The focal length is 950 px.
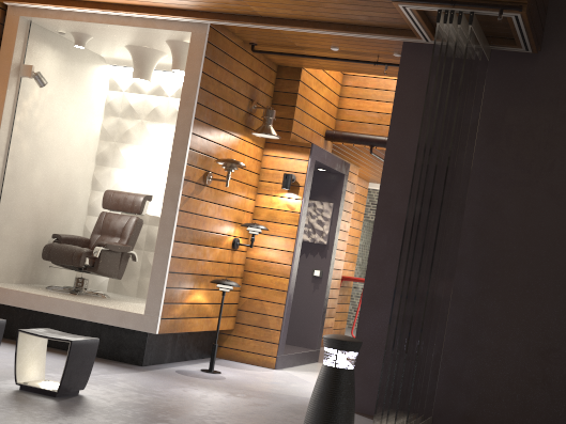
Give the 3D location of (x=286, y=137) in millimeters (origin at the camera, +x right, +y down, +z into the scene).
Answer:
(37, -762, 9697)

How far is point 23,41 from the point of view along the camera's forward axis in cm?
891

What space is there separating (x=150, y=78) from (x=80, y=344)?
3.76 metres

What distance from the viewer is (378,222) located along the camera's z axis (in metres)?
7.67

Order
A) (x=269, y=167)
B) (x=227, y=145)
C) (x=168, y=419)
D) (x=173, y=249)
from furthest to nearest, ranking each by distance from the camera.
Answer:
1. (x=269, y=167)
2. (x=227, y=145)
3. (x=173, y=249)
4. (x=168, y=419)

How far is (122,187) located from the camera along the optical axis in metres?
10.2

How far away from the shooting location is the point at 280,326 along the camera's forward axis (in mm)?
9525

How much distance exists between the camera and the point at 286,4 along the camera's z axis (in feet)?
24.1

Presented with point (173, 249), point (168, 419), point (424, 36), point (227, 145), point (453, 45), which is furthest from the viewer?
point (227, 145)

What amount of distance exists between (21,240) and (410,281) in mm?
4486

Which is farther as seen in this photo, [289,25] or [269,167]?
[269,167]

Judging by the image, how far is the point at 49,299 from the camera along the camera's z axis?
332 inches

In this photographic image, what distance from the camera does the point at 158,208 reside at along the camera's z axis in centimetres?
1003

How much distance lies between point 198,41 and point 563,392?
418 centimetres

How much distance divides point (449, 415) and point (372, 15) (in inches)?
124

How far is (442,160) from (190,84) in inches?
103

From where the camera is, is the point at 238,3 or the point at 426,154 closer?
the point at 426,154

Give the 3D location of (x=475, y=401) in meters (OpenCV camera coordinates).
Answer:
(1.50, 1.47, 7.27)

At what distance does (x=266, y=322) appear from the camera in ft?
31.4

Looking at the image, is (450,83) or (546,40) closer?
(450,83)

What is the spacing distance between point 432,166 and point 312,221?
14.4 feet

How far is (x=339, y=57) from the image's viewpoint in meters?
8.86

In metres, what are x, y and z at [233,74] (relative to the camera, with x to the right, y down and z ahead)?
(-0.45, -1.28, 8.85)
